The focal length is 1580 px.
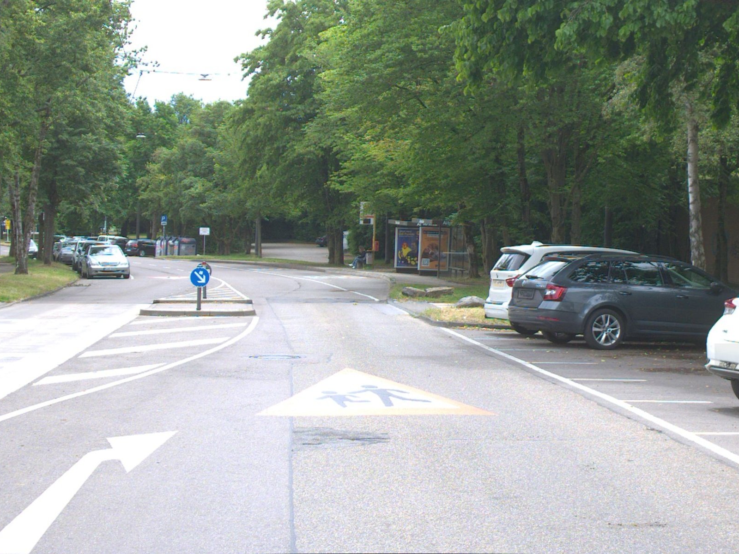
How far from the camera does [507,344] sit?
24.7 meters

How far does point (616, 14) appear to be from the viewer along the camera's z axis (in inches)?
827

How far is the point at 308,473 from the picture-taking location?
10.7 m

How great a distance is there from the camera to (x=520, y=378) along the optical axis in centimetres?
1832

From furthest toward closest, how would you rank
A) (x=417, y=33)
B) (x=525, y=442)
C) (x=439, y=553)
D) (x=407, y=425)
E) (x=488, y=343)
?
(x=417, y=33)
(x=488, y=343)
(x=407, y=425)
(x=525, y=442)
(x=439, y=553)

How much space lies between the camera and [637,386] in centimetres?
1785

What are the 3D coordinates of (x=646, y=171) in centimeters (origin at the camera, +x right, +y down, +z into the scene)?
(979, -372, 5577)

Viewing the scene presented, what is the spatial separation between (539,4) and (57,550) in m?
15.4

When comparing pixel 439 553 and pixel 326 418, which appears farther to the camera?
pixel 326 418

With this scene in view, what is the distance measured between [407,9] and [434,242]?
23804 millimetres

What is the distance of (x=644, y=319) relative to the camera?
24.1m

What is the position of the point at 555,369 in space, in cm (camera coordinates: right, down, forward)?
(232, 114, 1977)

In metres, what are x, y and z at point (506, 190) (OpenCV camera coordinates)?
(4.53, -2.83, 52.34)

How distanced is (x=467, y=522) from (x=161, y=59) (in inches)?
2869

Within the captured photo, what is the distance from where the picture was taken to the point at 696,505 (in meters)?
9.58

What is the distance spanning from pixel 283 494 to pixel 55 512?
57.1 inches

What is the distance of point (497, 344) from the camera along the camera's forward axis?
24.6 m

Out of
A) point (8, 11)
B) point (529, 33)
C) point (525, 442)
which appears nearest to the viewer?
point (525, 442)

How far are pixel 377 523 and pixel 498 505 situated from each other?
1.01m

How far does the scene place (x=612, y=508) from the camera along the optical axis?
9.40 m

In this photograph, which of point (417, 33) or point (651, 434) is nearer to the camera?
point (651, 434)

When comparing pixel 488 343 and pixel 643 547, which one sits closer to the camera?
pixel 643 547

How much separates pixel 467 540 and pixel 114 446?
4.24 metres
